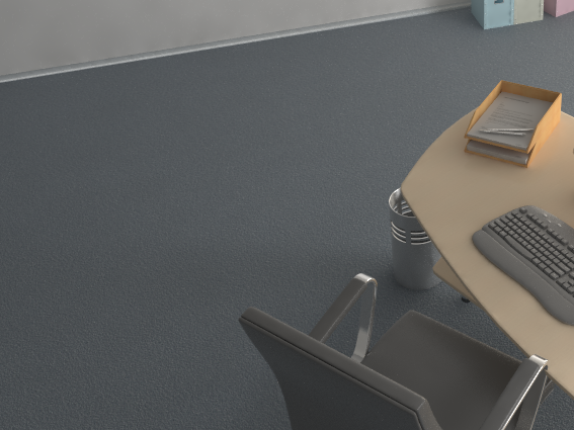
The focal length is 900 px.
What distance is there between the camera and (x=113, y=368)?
3.43 metres

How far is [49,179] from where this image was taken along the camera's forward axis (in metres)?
4.47

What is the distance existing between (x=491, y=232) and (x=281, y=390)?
0.79 meters

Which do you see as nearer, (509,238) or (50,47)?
(509,238)

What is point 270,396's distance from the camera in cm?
323

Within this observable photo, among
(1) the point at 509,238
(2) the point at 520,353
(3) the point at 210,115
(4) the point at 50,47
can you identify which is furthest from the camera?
(4) the point at 50,47

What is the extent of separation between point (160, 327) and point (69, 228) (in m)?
0.84

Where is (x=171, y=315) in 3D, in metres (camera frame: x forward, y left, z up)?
(3.62, 0.45, -0.39)

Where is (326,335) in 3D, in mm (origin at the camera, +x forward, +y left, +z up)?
(2393, -106, -316)

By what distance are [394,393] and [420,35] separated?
145 inches

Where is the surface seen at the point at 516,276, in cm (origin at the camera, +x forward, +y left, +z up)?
(246, -64, -17)

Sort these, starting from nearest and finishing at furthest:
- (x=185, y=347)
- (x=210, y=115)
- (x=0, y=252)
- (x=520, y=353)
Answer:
1. (x=520, y=353)
2. (x=185, y=347)
3. (x=0, y=252)
4. (x=210, y=115)

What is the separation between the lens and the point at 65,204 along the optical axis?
429 centimetres

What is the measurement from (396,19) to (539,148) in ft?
8.74

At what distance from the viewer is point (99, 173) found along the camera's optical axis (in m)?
4.46

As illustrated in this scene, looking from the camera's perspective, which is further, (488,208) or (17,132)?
(17,132)

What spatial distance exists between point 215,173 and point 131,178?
41 centimetres

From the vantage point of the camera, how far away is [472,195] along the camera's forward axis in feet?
9.15

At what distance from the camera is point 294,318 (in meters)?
3.51

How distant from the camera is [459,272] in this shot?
2.53m

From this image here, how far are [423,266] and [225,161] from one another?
1339 millimetres

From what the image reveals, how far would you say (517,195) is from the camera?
2761 mm

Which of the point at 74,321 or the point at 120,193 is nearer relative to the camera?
the point at 74,321
